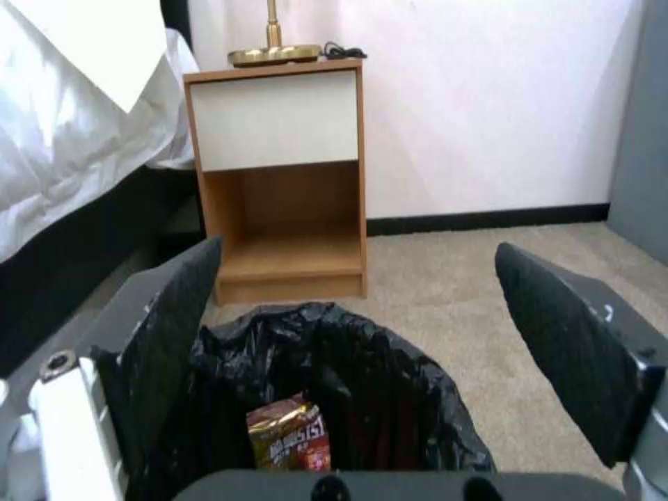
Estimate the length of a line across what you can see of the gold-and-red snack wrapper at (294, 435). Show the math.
Real size ≈ 7.3 cm
Opposite edges: (251, 445), (326, 428)
Apparent size = √((326 - 251)² + (445 - 428)²) = 77 px
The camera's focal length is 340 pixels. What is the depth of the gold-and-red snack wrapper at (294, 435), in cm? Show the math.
Distance from the camera = focal length × real size / apparent size = 340 × 7.3 / 77 = 32.2 cm
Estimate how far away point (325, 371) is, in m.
0.337
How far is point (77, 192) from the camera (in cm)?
47.3
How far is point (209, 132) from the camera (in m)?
0.765
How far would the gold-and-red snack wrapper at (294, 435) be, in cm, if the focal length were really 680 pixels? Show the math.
Distance from the camera = focal length × real size / apparent size = 680 × 7.3 / 77 = 64.5 cm
